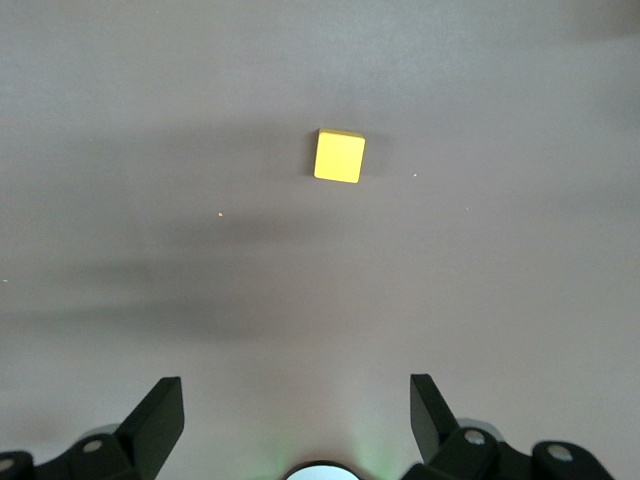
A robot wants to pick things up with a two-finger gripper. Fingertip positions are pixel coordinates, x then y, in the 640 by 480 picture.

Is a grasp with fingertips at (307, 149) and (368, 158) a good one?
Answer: Yes

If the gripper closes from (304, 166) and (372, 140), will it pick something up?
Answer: Yes

